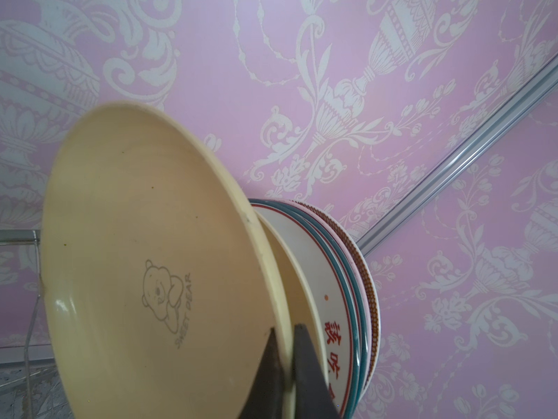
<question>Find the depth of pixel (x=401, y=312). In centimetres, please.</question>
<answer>~51.9cm.</answer>
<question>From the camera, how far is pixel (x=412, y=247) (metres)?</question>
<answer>~0.536m.</answer>
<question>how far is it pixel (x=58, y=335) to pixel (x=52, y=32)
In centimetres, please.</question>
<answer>~21.8cm.</answer>
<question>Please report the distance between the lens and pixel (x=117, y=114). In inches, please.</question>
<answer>~4.7in.</answer>
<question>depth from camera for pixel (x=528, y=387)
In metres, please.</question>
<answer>~0.369m.</answer>
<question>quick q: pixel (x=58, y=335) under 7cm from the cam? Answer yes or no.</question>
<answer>No.</answer>
